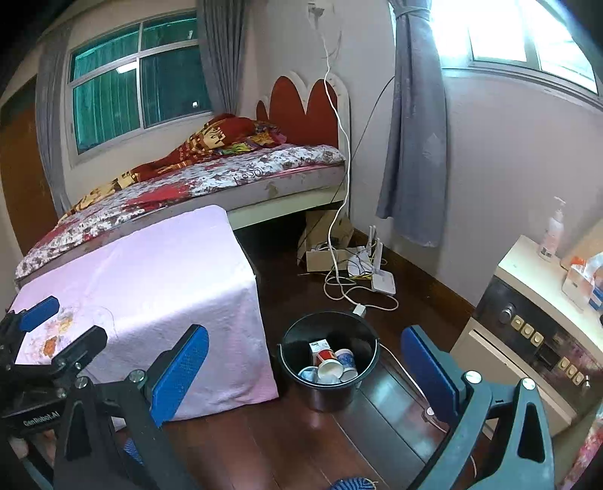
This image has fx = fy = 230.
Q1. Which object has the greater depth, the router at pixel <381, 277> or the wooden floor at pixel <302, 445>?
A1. the router

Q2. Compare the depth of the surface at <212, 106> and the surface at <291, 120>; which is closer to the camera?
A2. the surface at <291, 120>

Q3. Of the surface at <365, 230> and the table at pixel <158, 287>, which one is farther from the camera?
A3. the surface at <365, 230>

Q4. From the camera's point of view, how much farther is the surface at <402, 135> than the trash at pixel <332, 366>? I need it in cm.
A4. roughly 10.6 centimetres

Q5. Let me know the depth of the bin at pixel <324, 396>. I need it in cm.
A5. roughly 50.3 centimetres

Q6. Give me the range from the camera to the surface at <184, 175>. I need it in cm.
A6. roughly 106.9 centimetres

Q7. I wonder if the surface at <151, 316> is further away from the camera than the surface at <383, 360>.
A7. no

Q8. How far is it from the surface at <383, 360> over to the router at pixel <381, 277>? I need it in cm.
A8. roughly 41.2 centimetres

